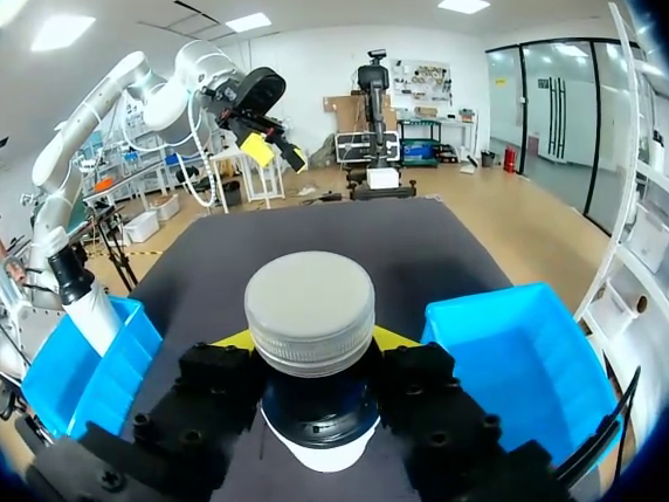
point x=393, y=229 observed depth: 0.494 meters
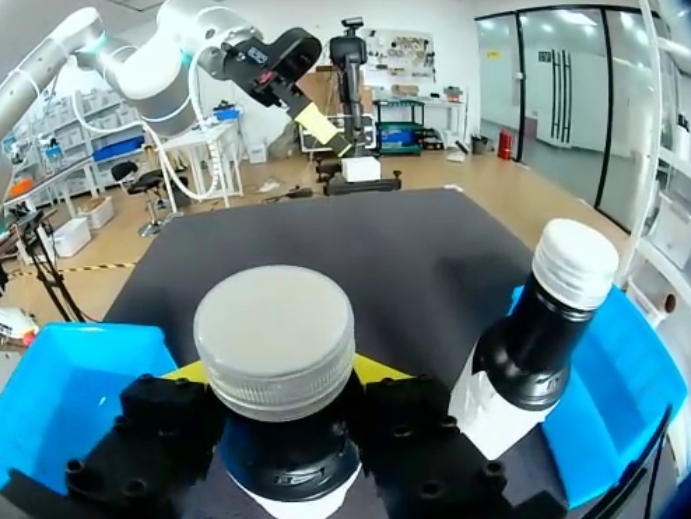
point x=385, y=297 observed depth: 0.368 meters
